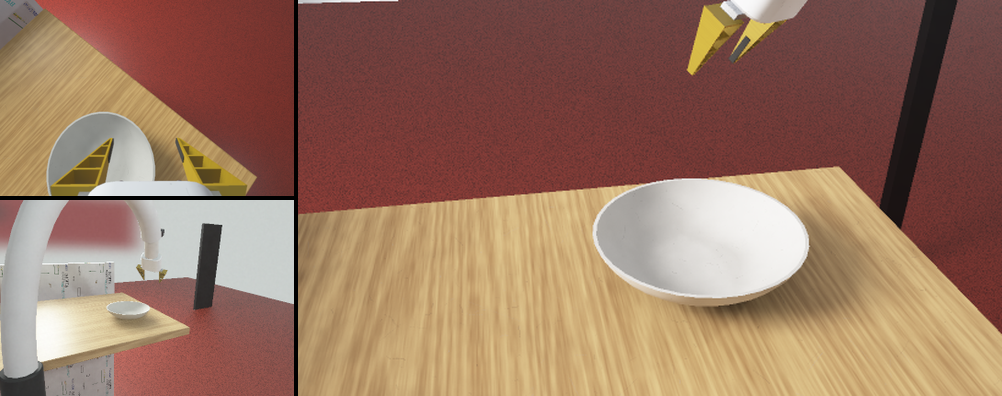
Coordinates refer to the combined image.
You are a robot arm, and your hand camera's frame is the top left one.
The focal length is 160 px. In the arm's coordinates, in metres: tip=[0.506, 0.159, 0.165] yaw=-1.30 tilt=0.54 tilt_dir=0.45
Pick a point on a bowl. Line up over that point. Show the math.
Bowl: pixel (91, 135)
Where the gripper would land: (150, 134)
Error right in the image ≈ -0.110 m
Error up in the image ≈ -0.002 m
Image right, in the arm's axes = (cos(yaw), sin(yaw)) = (cos(-1.30), sin(-1.30)) = (0.267, -0.964)
Image up, in the arm's axes = (-sin(yaw), cos(yaw)) = (0.964, 0.267)
Move = error right × image right + error up × image up = -0.110 × (0.267, -0.964) + (-0.002) × (0.964, 0.267) = (-0.031, 0.106) m
New position = tip + move = (0.506, 0.159) + (-0.031, 0.106) = (0.475, 0.265) m
Length of the move = √((-0.031)² + 0.106²) = 0.110 m
Already lined up (within 0.02 m)? 0.110 ≥ 0.02, so no
